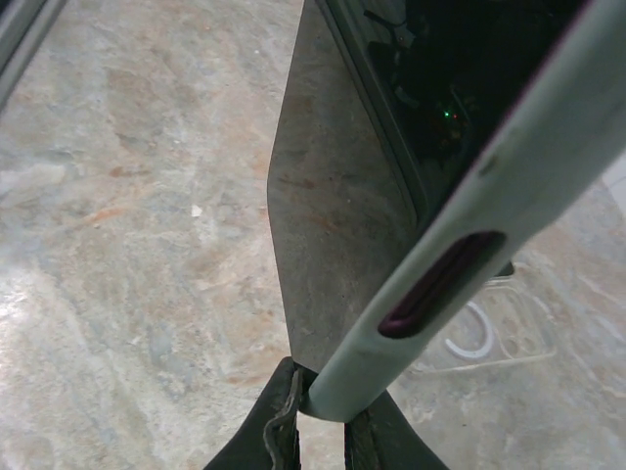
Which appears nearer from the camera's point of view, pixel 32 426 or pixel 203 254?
pixel 32 426

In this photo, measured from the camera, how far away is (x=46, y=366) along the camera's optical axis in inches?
8.94

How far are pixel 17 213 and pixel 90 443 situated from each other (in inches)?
6.60

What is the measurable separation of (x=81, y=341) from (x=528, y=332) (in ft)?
1.189

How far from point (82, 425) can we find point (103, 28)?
1.258 feet

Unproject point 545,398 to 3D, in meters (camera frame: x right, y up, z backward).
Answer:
(0.192, -0.137, -0.319)

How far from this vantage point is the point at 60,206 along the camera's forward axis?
0.927ft

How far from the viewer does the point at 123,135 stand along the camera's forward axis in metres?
0.333

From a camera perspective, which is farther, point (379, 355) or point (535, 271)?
point (535, 271)

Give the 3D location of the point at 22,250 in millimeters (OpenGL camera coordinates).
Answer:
(-201, -10, -258)

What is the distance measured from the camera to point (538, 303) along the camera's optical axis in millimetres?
374

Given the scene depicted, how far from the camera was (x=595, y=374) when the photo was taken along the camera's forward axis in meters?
0.348

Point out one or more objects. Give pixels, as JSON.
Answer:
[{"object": "phone", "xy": [460, 69]}]

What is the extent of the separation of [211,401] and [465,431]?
18.6 cm

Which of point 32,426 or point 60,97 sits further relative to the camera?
point 60,97

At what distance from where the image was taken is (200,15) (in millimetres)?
462

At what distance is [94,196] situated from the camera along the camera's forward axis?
294 mm

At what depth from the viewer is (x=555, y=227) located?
1.467 ft
